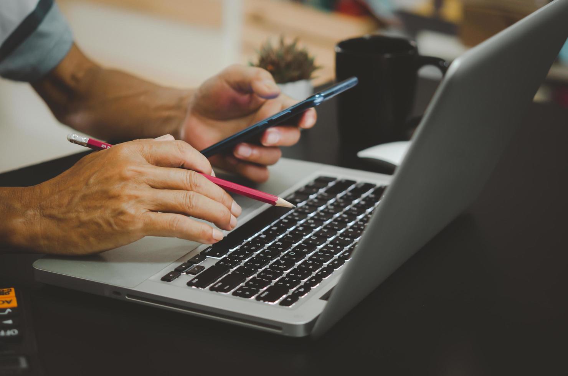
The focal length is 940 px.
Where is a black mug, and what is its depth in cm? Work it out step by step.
Location: (378, 88)
Endpoints: (361, 149), (392, 37)
Apparent size = sqrt((392 - 361)**2 + (149 - 37)**2) = 116 px
True size ~ 12.2 cm
Depth = focal length * true size / apparent size = 940 * 12.2 / 116 = 98.9 cm
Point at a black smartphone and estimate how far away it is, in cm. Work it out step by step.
Location: (279, 117)
Endpoints: (203, 154), (357, 79)
Apparent size = sqrt((357 - 203)**2 + (154 - 79)**2) = 171 px
True size ~ 14.4 cm
Depth = focal length * true size / apparent size = 940 * 14.4 / 171 = 79.2 cm
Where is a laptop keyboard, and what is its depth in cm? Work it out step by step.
Location: (287, 244)
Endpoints: (163, 280), (384, 188)
Apparent size = sqrt((384 - 163)**2 + (280 - 188)**2) = 239 px
True size ~ 18.4 cm
Depth = focal length * true size / apparent size = 940 * 18.4 / 239 = 72.4 cm
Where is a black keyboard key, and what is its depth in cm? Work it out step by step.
Location: (252, 226)
Endpoints: (213, 248), (288, 208)
Apparent size = sqrt((288 - 213)**2 + (248 - 208)**2) = 85 px
True size ~ 6.8 cm
Depth = focal length * true size / apparent size = 940 * 6.8 / 85 = 75.2 cm
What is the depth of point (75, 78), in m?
1.091
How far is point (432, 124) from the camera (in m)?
0.567
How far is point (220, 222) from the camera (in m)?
0.712
